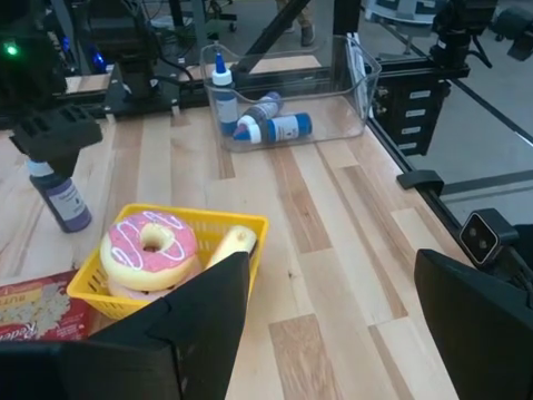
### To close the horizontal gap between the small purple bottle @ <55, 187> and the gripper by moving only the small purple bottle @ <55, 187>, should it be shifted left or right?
right

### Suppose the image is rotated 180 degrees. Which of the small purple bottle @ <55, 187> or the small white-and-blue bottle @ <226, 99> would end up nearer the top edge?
the small purple bottle

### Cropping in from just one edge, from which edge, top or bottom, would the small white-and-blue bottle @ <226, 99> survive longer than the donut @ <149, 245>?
bottom

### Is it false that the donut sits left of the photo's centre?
no

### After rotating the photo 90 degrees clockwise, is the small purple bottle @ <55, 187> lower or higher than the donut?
higher

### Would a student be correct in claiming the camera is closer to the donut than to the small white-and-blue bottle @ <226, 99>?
yes

